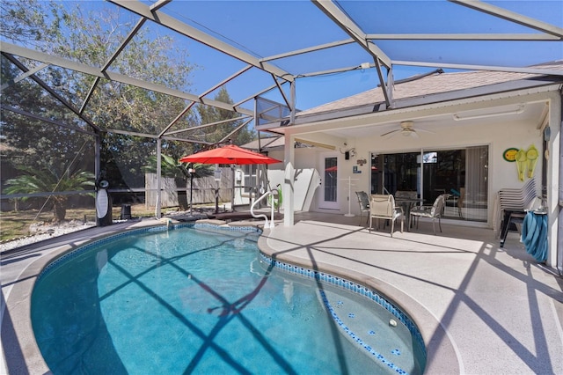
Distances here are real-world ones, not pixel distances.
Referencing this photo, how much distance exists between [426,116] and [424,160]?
3354 mm

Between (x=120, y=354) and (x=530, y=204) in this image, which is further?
(x=530, y=204)

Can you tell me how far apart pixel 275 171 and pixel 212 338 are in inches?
422

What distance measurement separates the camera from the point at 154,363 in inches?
113

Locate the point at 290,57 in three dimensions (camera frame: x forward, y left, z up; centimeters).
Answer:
(568, -19, 268)

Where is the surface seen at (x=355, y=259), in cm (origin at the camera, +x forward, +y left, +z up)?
(489, -132, -128)

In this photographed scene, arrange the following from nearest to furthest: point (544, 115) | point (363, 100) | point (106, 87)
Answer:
point (544, 115) < point (363, 100) < point (106, 87)

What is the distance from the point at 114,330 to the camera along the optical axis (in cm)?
344

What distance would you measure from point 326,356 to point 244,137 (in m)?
24.9

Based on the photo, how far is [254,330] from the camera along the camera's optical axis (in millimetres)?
3449

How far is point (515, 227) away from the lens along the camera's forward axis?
6.86m

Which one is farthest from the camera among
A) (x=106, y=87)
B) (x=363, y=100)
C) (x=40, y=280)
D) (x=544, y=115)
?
(x=106, y=87)

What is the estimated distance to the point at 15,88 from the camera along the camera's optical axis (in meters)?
6.89

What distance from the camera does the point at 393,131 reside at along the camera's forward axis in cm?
797

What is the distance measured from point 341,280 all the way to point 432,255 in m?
1.98

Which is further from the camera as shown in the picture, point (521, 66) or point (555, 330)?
point (521, 66)

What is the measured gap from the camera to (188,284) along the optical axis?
4.82 metres

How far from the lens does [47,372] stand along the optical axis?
7.20ft

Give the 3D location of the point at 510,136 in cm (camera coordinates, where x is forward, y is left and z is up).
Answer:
(725, -604, 136)

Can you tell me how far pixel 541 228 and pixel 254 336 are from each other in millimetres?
4890

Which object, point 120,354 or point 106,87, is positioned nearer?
point 120,354

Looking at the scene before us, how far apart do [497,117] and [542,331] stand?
19.1 feet

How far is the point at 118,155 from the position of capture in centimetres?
1170
